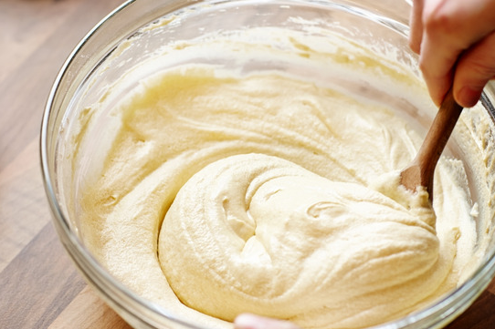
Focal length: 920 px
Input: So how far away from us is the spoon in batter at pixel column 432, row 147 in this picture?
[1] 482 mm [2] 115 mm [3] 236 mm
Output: 1
